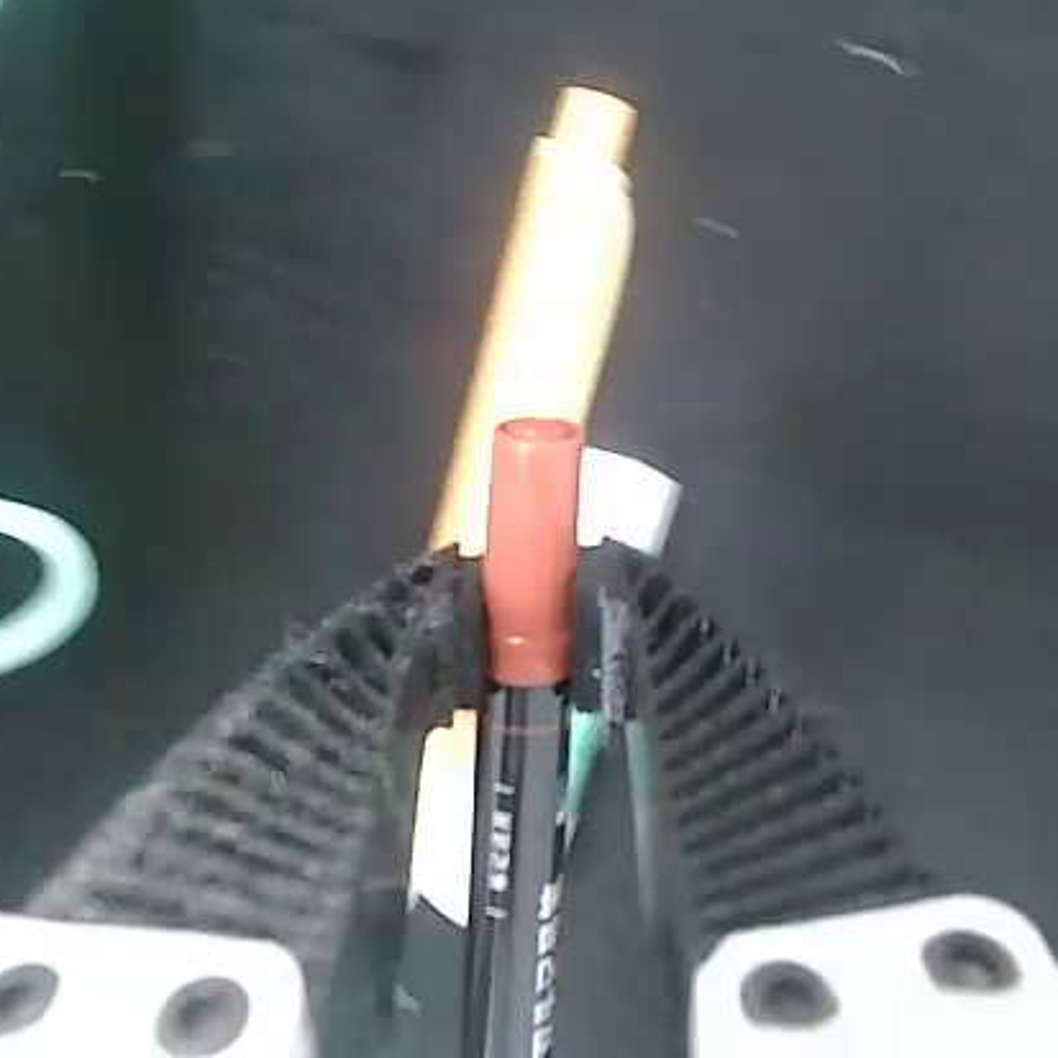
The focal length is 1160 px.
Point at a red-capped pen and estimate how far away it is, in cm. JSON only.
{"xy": [529, 508], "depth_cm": 12.9}
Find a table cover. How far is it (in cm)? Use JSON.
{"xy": [1028, 213], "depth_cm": 21.4}
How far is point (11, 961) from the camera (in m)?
0.074
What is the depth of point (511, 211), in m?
0.206
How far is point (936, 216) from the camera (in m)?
0.213
